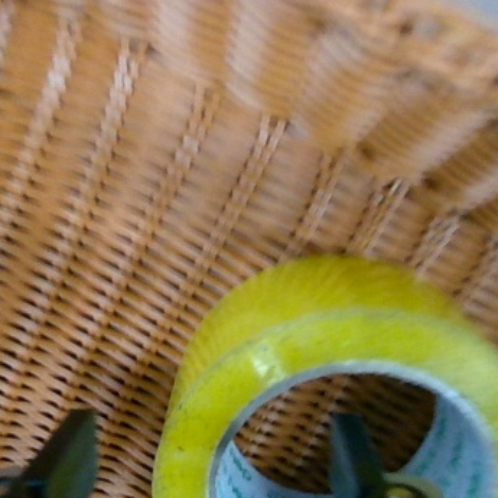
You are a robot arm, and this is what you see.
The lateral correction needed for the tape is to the right.
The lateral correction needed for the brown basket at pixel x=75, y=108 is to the left.
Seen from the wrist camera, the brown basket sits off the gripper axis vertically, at ten centimetres up.
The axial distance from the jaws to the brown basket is two centimetres.
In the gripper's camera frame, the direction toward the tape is up.
